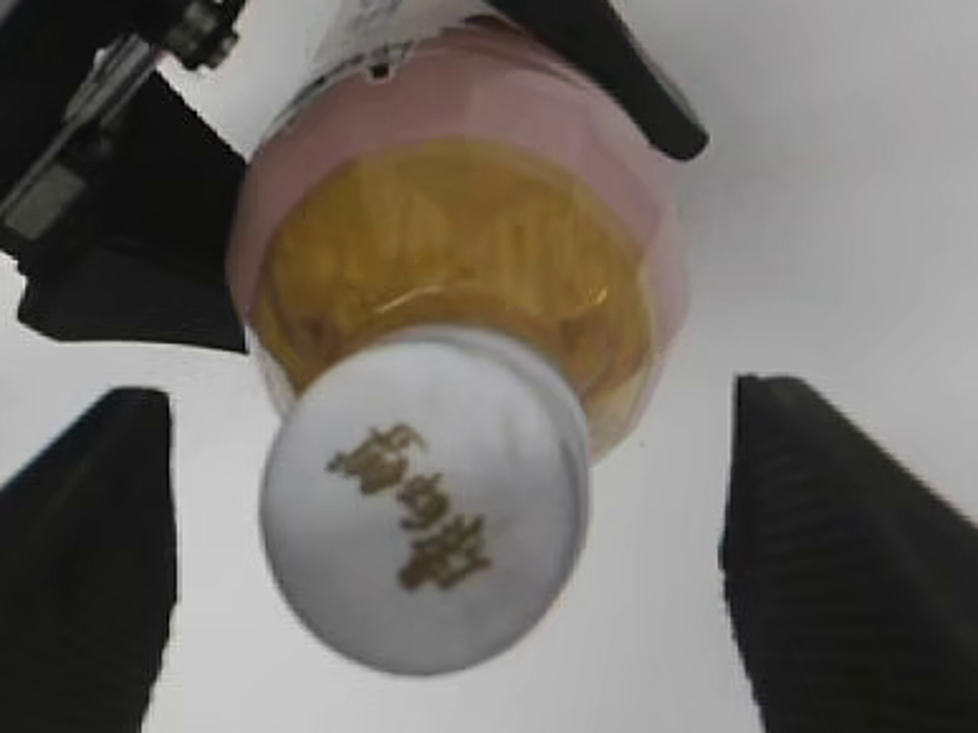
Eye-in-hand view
Which one's further back, the bottle or the white round cap?
Probably the bottle.
Does the bottle fit in 0.026 m of space side to side?
no
How wide does the hand have to open to take the white round cap?
I'd say 0.03 m.
